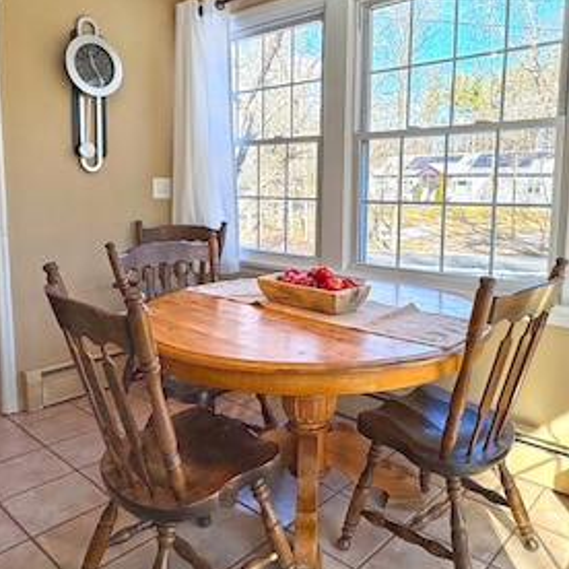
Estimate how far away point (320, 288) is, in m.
1.81
